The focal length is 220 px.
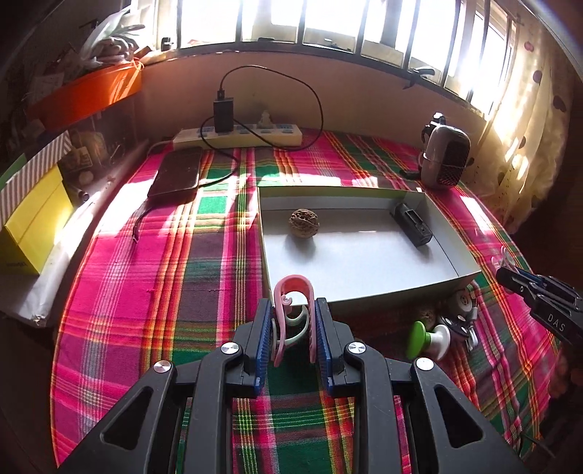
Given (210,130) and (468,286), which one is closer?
(468,286)

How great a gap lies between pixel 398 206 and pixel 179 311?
0.285 m

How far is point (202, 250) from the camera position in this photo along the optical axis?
0.222m

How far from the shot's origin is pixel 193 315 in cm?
17.4

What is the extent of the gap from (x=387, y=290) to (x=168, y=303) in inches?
8.30

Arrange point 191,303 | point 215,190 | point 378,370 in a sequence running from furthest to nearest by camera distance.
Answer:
1. point 215,190
2. point 191,303
3. point 378,370

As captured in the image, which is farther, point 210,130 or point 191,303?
point 210,130

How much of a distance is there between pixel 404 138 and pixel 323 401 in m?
0.665

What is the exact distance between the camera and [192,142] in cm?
36.3

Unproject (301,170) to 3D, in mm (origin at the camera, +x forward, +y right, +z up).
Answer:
(345, 17, 125)

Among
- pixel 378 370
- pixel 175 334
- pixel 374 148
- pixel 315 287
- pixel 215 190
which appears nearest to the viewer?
pixel 378 370

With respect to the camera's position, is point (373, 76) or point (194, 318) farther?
point (373, 76)

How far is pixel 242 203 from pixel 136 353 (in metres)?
0.208

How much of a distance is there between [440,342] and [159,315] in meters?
0.244

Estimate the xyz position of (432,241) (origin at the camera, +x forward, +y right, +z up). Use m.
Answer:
(0.267, 0.195, 0.009)

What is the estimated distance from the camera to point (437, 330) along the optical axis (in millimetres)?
159

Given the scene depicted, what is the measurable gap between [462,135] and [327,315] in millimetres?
444

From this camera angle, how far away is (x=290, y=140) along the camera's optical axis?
0.402 meters

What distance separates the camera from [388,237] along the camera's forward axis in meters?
0.261

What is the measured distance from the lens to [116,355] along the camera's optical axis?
134 mm

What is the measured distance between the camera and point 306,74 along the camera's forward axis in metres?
0.403

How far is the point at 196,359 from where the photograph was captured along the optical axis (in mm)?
149

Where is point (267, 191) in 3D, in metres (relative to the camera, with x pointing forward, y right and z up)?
(0.249, -0.027, 0.064)
